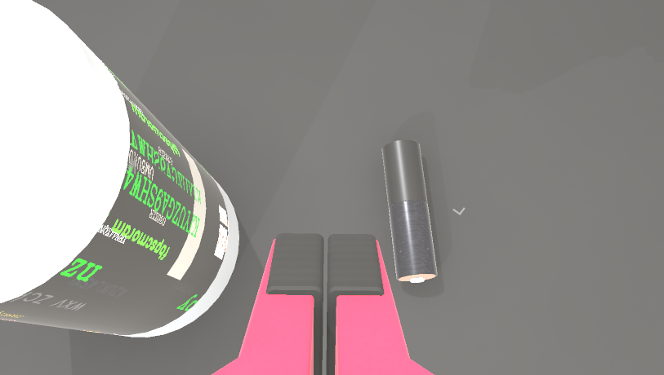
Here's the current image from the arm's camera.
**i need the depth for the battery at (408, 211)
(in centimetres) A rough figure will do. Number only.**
20

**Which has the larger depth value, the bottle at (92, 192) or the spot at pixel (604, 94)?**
spot at pixel (604, 94)

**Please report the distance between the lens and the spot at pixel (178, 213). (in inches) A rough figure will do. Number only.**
6

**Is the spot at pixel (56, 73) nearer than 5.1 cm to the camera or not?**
No

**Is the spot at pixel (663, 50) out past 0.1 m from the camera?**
Yes

